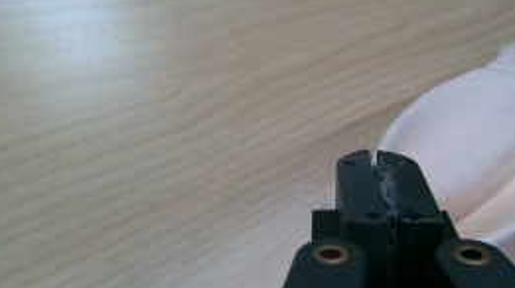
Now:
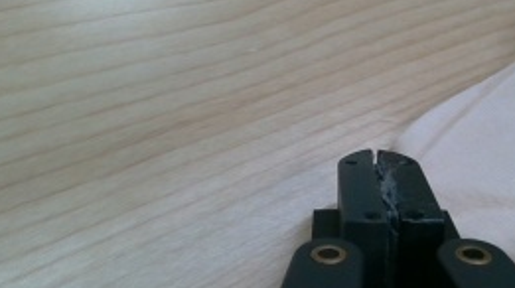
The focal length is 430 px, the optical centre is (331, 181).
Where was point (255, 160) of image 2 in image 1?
[209, 227]
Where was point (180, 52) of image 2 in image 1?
[151, 156]
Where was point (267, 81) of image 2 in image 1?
[216, 169]
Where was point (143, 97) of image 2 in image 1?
[127, 191]
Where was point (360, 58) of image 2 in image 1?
[284, 143]
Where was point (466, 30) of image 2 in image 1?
[368, 111]
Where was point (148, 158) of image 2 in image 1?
[133, 233]
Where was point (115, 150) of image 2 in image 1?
[110, 231]
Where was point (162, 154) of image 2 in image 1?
[143, 230]
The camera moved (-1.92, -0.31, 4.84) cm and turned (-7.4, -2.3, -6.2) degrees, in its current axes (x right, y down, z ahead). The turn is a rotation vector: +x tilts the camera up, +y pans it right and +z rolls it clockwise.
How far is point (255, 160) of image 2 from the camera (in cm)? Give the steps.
Match in image 1: (209, 227)
Lens distortion: small
With the camera's turn undone = (209, 227) rotated by (7.4, 2.3, 6.2) degrees = (227, 159)
Parallax in x = 227 - 255 = -28 px
Pixels from centre = 227 - 331 = -104 px
Depth = (focal length * move right - pixels from centre * move ahead) / parallax = (430 * (-1.92) - (-104) * 4.84) / (-28) = (-825.6 - (-503.36)) / (-28) = -322.24 / (-28) = 11.5 cm
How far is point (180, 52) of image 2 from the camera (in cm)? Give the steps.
Match in image 1: (151, 156)
Lens distortion: small
With the camera's turn undone = (151, 156) rotated by (7.4, 2.3, 6.2) degrees = (175, 82)
Parallax in y = 82 - 52 = 30 px
Pixels from centre = 82 - 181 = -99 px
Depth = (focal length * move down - pixels from centre * move ahead) / parallax = (430 * (-0.31) - (-99) * 4.84) / 30 = (-133.3 - (-479.16)) / 30 = 345.86 / 30 = 11.5 cm
